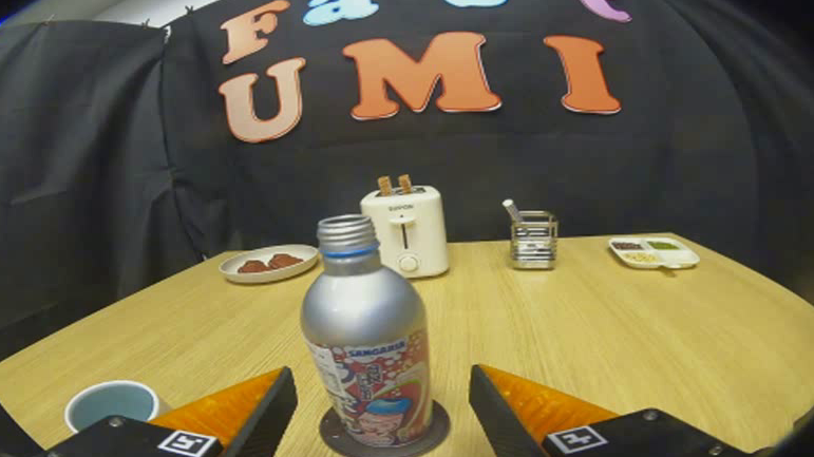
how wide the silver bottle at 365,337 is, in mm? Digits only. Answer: 69
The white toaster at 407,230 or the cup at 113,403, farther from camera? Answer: white toaster
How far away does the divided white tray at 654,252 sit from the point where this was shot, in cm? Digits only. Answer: 46.0
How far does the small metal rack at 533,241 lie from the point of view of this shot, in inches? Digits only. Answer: 21.2
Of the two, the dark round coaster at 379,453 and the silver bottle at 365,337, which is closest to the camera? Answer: silver bottle
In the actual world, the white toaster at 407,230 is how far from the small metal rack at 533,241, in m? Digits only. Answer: 0.224
